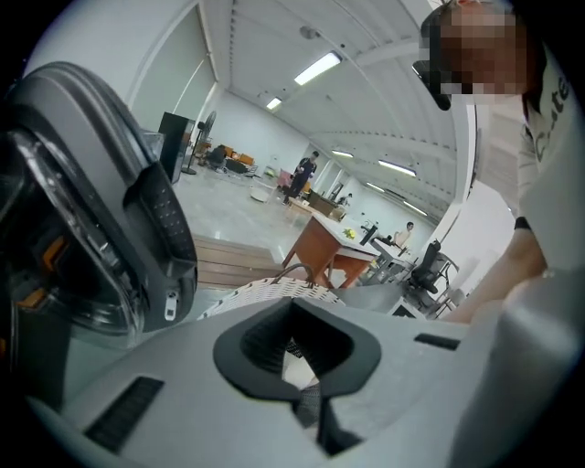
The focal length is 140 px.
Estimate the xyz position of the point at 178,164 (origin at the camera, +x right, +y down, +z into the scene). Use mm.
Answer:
(-1736, -1013, 1654)

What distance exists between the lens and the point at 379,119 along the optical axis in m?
2.095

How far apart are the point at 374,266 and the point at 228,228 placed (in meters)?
2.070

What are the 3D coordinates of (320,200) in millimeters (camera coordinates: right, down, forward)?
(869, -949, 4206)

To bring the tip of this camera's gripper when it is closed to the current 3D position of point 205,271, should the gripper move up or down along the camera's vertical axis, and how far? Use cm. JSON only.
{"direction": "down", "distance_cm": 21.7}

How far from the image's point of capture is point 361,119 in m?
2.479

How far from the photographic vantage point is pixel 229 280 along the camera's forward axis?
34.58 inches

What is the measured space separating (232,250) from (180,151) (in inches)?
68.56

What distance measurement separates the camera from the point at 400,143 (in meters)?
2.343

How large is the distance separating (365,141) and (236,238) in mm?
4223

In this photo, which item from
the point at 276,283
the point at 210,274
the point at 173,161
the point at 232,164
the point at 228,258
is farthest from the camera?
the point at 232,164

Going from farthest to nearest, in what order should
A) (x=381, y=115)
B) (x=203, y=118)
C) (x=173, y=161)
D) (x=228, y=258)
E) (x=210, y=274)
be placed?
(x=203, y=118)
(x=381, y=115)
(x=173, y=161)
(x=228, y=258)
(x=210, y=274)

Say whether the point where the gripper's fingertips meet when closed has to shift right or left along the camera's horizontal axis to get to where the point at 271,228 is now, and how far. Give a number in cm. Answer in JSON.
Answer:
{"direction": "left", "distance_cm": 35.0}

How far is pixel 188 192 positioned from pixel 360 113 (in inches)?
144.68

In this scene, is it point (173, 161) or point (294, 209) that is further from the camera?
point (294, 209)

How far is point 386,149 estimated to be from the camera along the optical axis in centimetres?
304.9

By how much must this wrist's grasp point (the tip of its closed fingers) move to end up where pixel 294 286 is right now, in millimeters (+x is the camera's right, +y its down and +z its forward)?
(-1, 98, 253)

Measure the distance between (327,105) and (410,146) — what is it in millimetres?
2132

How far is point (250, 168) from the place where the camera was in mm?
4782

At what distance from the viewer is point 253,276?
1032 millimetres

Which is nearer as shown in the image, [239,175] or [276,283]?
[276,283]

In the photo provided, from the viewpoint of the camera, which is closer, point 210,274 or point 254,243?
point 210,274

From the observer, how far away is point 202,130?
81.05 inches

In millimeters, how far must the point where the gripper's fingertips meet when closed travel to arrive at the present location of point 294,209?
2661

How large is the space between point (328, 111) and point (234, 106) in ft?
10.322

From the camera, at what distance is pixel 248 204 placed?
2626 millimetres

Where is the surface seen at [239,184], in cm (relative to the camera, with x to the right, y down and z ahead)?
(-140.6, -124.2, 343.4)
